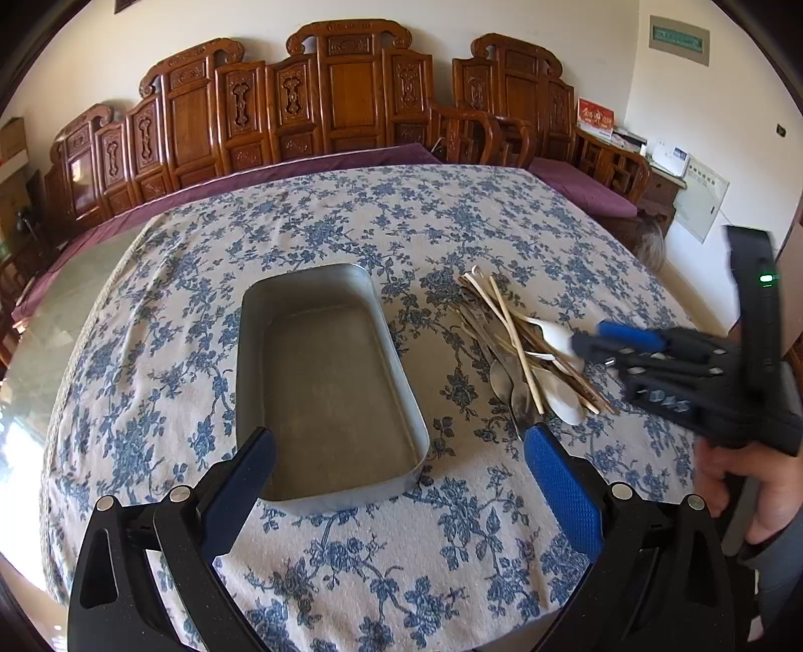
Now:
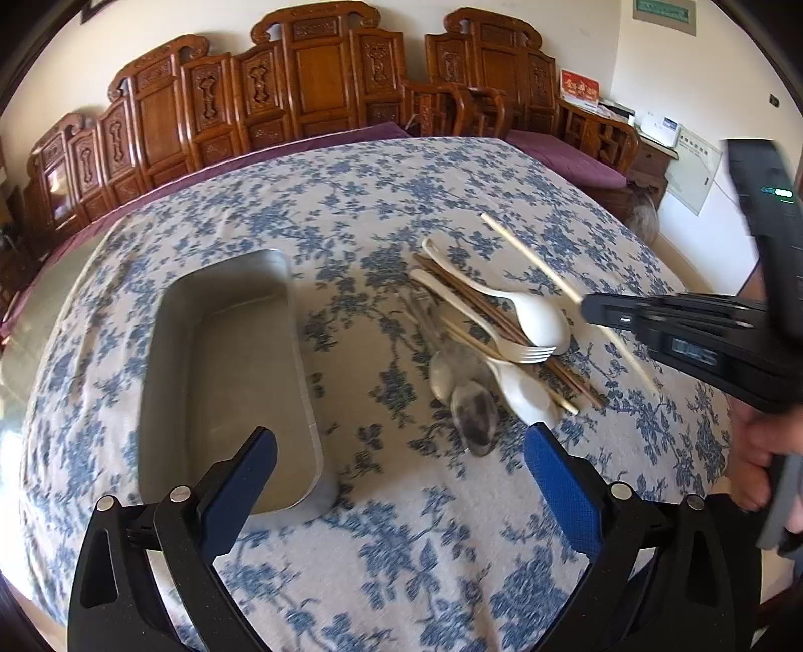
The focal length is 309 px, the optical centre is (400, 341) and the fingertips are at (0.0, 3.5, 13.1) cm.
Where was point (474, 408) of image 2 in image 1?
[522, 405]
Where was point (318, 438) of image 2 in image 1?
[422, 426]
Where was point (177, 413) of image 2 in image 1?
[258, 405]
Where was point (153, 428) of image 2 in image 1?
[245, 417]
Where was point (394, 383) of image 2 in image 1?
[459, 384]
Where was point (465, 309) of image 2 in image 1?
[510, 328]
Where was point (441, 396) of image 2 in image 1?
[500, 395]
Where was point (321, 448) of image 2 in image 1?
[426, 434]
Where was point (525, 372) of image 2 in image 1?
[560, 379]
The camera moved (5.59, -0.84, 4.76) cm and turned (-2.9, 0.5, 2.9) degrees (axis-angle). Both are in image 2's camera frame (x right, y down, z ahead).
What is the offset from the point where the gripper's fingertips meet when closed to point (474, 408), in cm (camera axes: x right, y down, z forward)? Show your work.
In image 1: (522, 405)
Lens distortion: too large to triangulate
Depth by eye ≈ 20.0 cm
Right of the camera ≈ 5.0 cm
Down from the camera ≈ 4.5 cm
Offset = (right, down, depth) - fingertips = (5.0, 4.5, 20.0) - (0.0, 3.5, 13.1) = (5.0, 1.0, 6.9) cm
Between the fingers? no
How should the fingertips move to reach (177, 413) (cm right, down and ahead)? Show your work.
In image 1: (258, 405)
Lens distortion: too large to triangulate
Depth by eye ≈ 19.0 cm
Right of the camera ≈ -17.4 cm
Down from the camera ≈ 5.6 cm
Offset = (right, down, depth) - fingertips = (-17.4, 5.6, 19.0) - (0.0, 3.5, 13.1) = (-17.4, 2.1, 5.9) cm
Between the fingers? no
